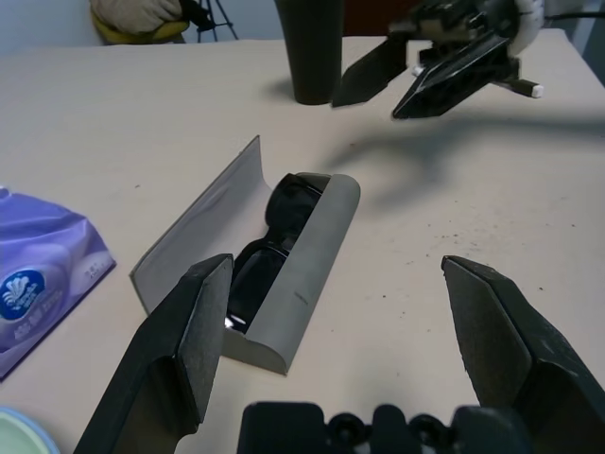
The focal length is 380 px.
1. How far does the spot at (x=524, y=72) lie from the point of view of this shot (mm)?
453
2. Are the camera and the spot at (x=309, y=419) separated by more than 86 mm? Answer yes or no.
no
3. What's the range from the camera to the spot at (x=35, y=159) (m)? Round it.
0.42
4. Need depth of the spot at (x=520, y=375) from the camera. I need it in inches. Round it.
3
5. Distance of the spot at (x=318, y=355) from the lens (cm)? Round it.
19
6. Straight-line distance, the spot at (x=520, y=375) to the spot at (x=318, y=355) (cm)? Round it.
13
